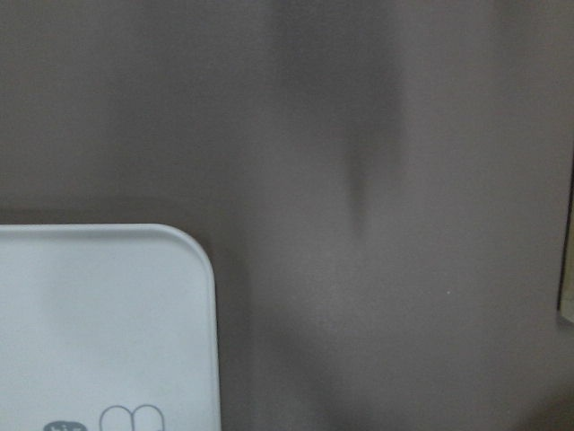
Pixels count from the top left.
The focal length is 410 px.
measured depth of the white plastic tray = 25.6 cm
